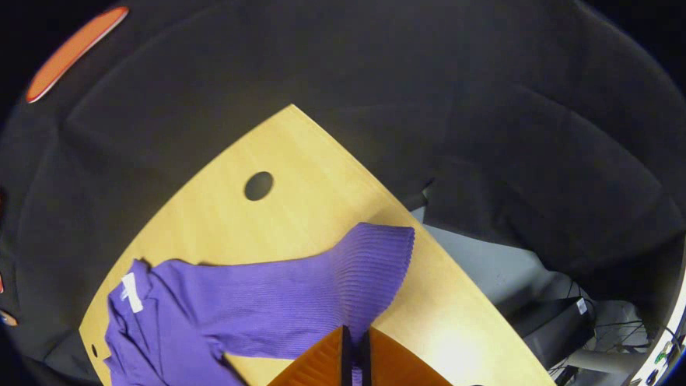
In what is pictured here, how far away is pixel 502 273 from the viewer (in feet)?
2.749

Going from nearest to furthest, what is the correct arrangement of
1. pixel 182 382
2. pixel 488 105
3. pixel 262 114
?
pixel 182 382 < pixel 262 114 < pixel 488 105

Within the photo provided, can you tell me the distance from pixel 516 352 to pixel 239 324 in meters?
0.351

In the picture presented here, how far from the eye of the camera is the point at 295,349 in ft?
0.761

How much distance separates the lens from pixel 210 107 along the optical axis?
0.337 metres

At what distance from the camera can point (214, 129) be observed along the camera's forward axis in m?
0.382

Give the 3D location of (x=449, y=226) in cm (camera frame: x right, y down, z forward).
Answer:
(50.8, 16.9, 109.5)

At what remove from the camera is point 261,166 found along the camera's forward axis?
0.397 m

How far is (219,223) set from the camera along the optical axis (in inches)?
14.15

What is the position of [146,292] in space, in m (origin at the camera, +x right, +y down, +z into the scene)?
(-0.369, 0.186, 0.319)

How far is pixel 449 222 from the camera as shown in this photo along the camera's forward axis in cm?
109.1

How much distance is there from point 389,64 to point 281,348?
561mm

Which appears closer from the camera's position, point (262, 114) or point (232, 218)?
point (232, 218)

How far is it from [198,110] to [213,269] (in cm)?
27.8

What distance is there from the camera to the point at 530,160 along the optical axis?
513mm

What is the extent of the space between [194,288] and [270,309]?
148 mm

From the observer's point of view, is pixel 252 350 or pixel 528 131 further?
pixel 528 131
